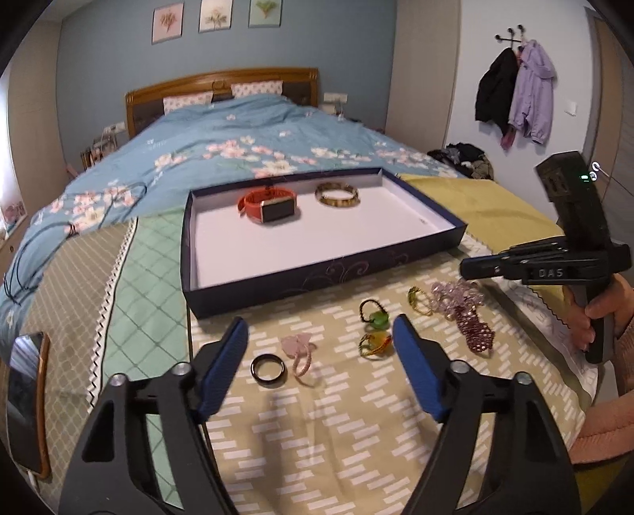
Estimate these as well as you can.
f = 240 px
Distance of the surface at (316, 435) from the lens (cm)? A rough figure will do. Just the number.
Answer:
11
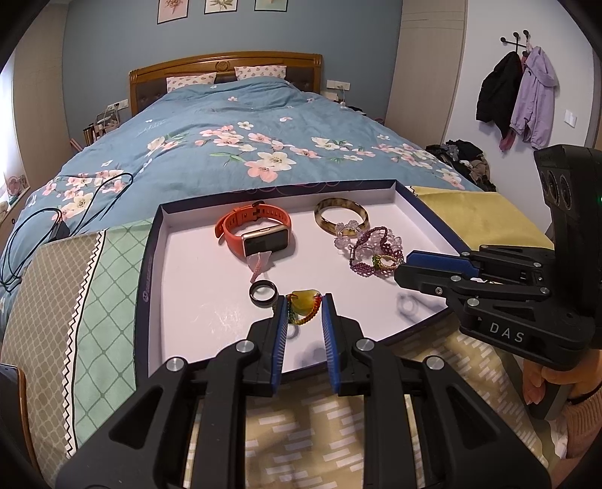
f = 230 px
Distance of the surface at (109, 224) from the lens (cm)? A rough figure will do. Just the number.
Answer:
32
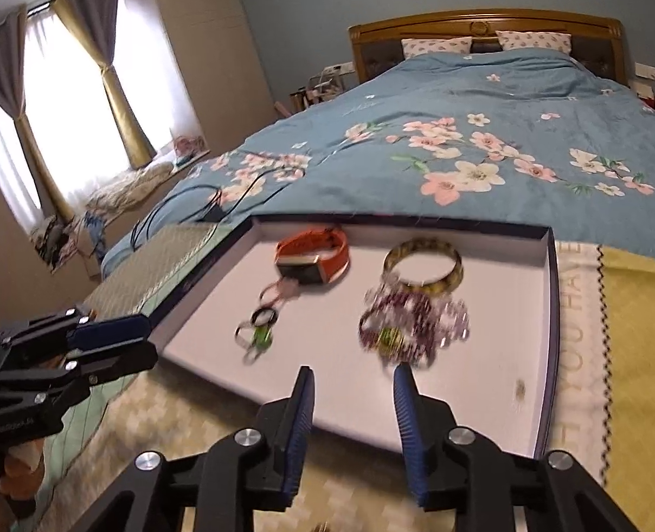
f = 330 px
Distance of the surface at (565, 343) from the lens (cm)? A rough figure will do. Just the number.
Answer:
17
